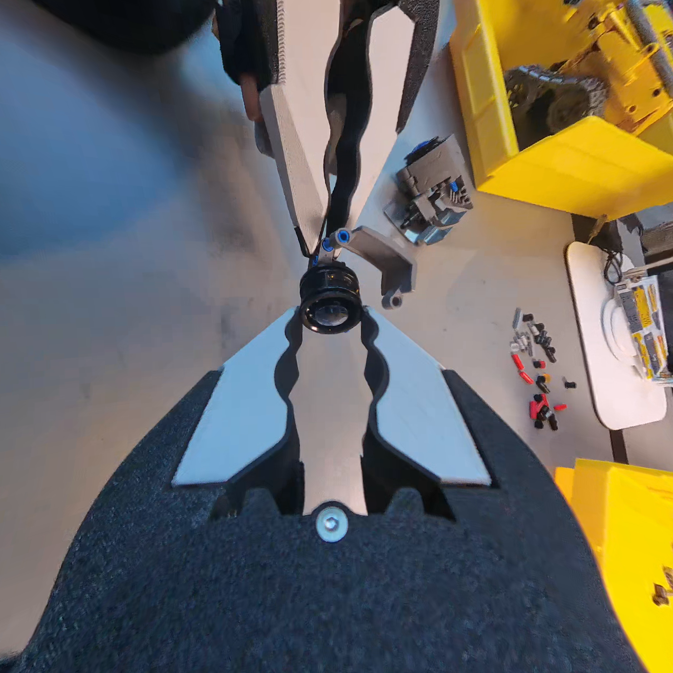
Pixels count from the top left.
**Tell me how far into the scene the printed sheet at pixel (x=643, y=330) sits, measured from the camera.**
14.7 inches.

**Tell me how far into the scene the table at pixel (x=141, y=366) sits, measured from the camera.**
6.2 inches.

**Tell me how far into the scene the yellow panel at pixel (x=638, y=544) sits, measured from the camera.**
12.1 inches.

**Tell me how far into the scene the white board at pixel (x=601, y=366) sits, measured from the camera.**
13.3 inches.

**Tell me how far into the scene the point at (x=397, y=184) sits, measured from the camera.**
10.2 inches.

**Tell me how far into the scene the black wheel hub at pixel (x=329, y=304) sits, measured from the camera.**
5.2 inches.

